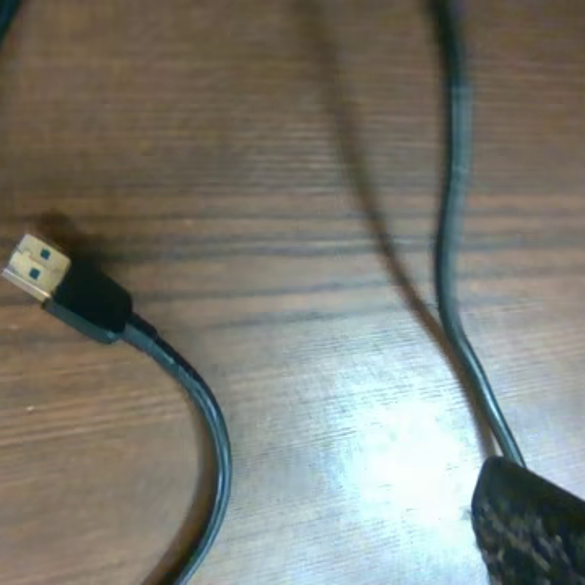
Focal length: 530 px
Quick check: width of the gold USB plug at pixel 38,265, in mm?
approximately 13 mm

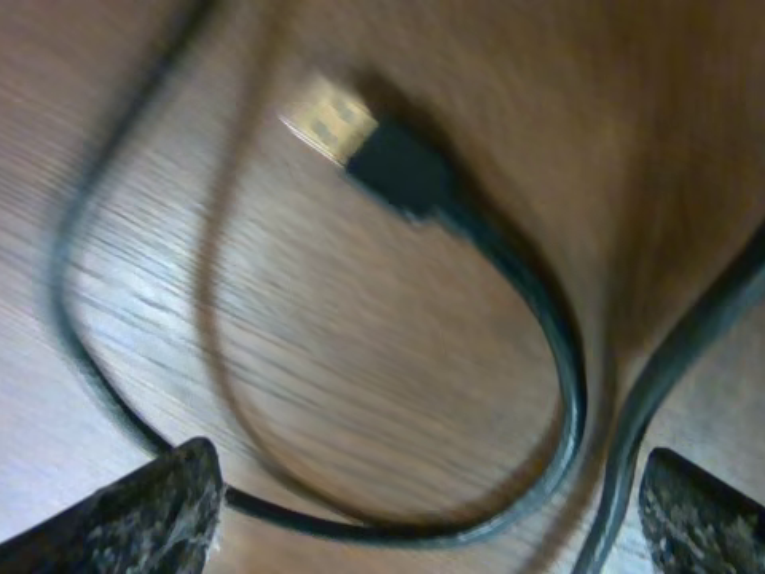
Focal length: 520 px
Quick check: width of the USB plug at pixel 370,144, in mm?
approximately 15 mm

